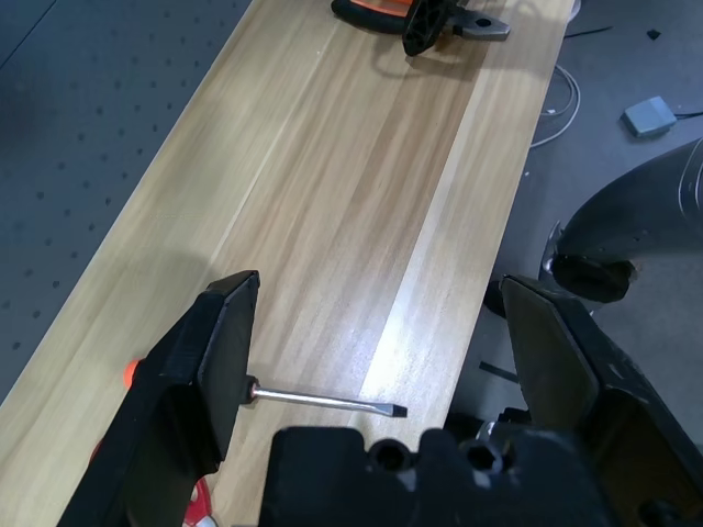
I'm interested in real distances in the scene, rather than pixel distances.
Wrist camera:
What's the length of the vector from the spot at (420, 156) to the spot at (196, 37)?
=> approx. 8.6 in
distance camera the spot at (310, 342)
=> approx. 11.3 in
What depth would a depth sensor at the camera report for the spot at (420, 156)?
=> approx. 12.7 in
